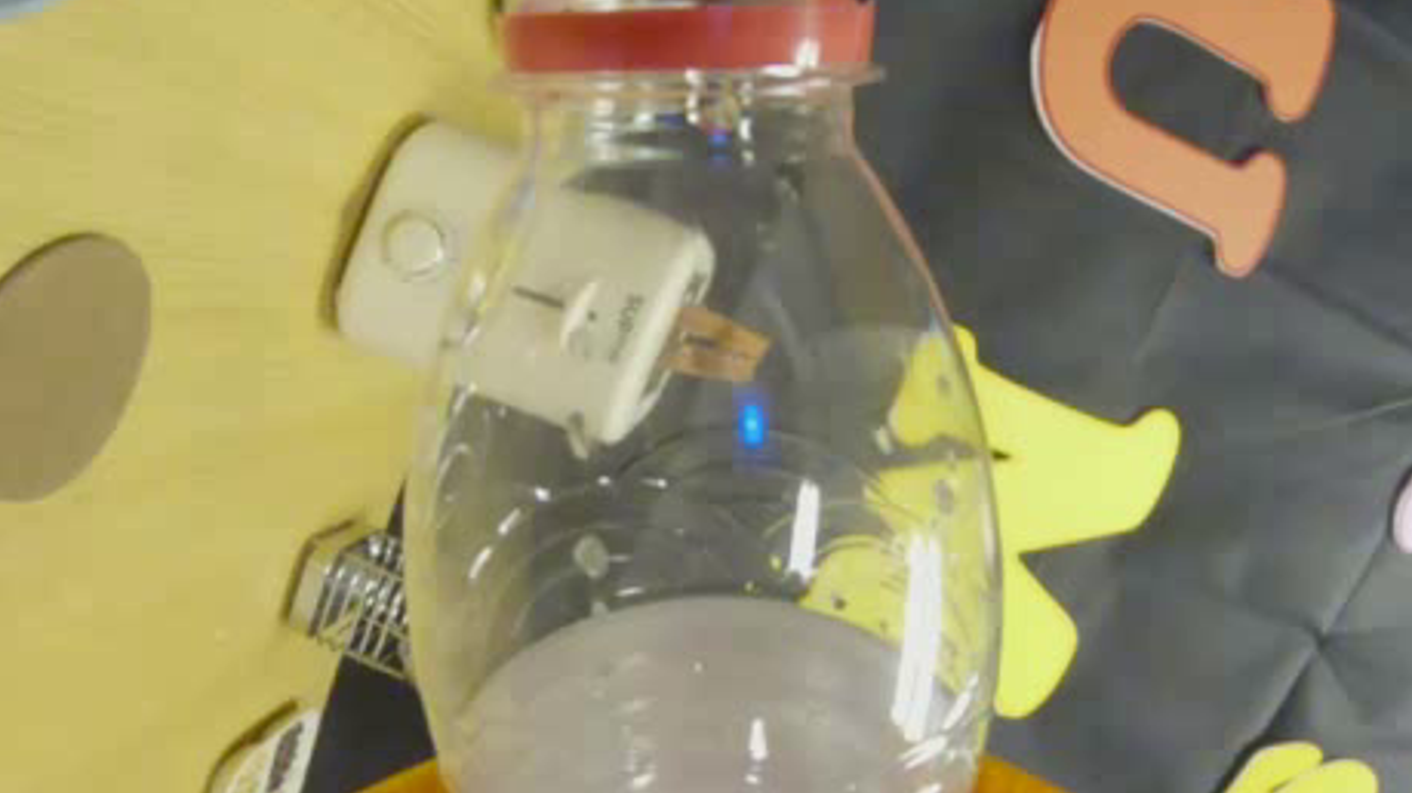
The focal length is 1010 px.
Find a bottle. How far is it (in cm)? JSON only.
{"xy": [702, 496], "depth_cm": 8.6}
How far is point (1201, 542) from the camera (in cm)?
87.9
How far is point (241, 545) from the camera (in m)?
0.56
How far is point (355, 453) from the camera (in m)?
0.67
